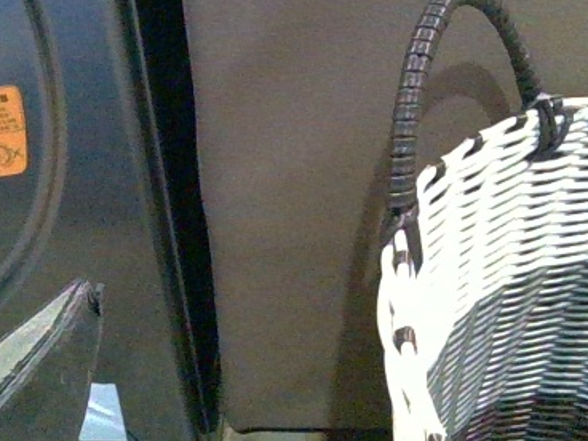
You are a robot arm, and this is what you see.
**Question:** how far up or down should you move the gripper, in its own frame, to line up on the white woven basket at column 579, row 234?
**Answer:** The gripper should go 5.4in down.

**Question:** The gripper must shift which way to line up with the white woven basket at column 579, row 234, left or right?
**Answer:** Looks like right.

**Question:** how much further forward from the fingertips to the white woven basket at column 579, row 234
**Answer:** The white woven basket at column 579, row 234 is 7.5in ahead.

